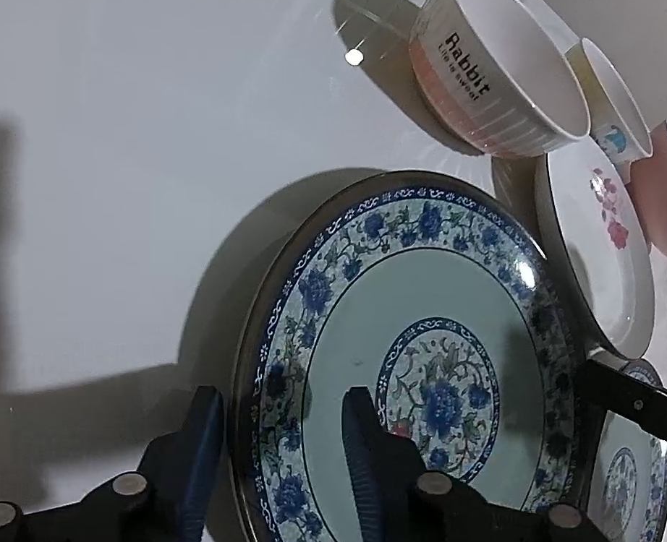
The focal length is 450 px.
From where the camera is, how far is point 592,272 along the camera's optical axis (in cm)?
28.7

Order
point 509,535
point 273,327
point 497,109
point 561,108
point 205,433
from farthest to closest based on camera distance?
point 561,108 → point 497,109 → point 273,327 → point 205,433 → point 509,535

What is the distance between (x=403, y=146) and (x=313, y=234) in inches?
3.73

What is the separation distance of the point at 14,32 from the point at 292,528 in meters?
0.204

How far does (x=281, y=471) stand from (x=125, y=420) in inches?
1.91

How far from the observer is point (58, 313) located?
11.1 cm

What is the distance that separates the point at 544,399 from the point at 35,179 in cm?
24.2

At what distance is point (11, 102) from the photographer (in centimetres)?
11.7

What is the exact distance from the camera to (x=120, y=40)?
14.6 cm

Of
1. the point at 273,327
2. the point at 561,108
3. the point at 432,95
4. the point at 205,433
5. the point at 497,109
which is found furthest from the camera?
the point at 561,108

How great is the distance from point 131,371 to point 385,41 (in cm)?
22.0

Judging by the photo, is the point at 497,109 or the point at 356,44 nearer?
the point at 497,109

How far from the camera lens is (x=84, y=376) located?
4.36 inches

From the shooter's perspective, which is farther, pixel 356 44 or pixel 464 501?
pixel 356 44

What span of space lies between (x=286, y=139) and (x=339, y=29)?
0.092 metres

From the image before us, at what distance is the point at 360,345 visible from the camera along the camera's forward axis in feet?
0.517

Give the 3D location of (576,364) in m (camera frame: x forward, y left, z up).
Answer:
(0.212, -0.133, -0.049)

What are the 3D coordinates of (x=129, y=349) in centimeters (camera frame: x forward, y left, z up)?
(12.0, 6.0, -2.3)

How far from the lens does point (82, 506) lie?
0.064m

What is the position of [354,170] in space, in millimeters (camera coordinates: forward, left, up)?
(188, -9, 43)

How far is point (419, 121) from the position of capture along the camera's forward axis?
0.224m

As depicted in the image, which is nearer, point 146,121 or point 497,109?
point 146,121

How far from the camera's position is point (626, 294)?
30.0cm
